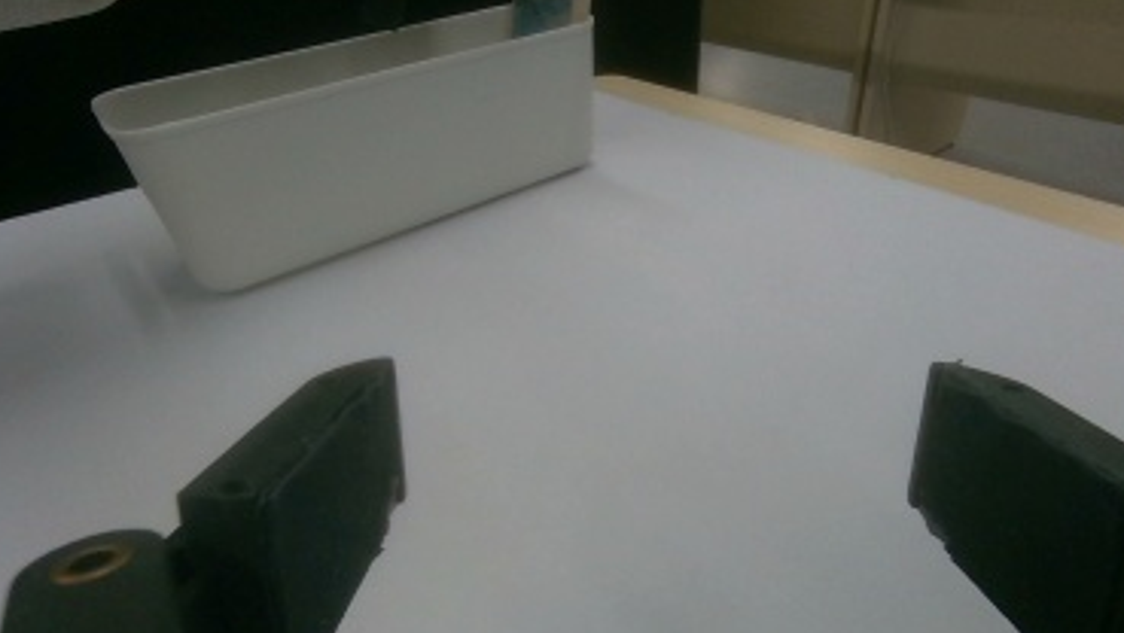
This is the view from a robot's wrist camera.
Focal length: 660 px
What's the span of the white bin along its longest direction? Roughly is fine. 26 centimeters
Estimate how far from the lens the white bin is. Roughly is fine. 34 centimeters
